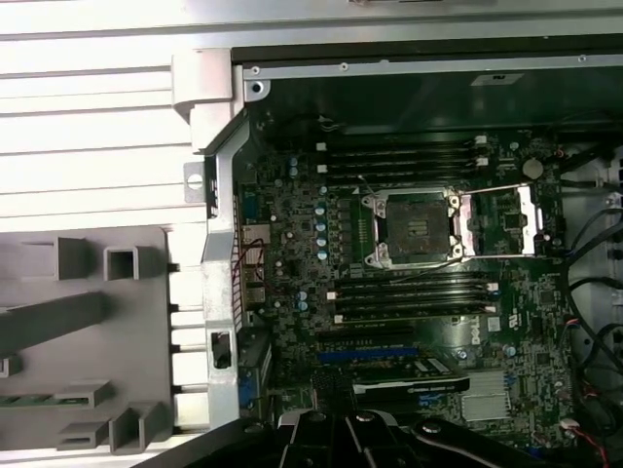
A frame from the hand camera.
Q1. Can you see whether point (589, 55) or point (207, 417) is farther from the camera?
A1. point (207, 417)

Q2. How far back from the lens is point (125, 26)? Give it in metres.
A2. 0.388 meters

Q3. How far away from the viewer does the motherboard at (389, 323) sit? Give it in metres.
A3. 0.361 meters

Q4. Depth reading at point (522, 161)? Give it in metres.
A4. 0.369 meters

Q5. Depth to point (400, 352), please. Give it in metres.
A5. 0.351 meters

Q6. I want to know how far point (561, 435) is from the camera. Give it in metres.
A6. 0.363 meters

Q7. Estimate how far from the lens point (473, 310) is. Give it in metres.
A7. 0.356 meters

